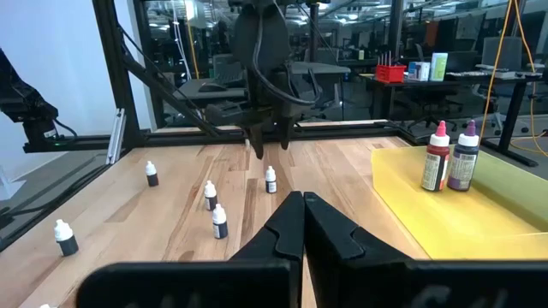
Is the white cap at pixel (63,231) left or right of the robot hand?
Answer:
left
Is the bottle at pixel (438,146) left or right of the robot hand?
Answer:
right
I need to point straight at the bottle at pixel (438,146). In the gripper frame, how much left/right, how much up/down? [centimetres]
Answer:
24.9 cm right and 9.2 cm down
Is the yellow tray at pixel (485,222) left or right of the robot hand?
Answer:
right
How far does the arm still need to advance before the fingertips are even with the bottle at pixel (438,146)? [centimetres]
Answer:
approx. 33.1 cm
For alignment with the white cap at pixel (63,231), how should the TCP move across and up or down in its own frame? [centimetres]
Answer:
26.5 cm left and 14.7 cm down
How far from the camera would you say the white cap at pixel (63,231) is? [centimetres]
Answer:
approx. 33.1 cm
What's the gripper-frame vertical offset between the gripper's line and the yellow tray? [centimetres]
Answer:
17.2 cm down
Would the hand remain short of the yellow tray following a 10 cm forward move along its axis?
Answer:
yes
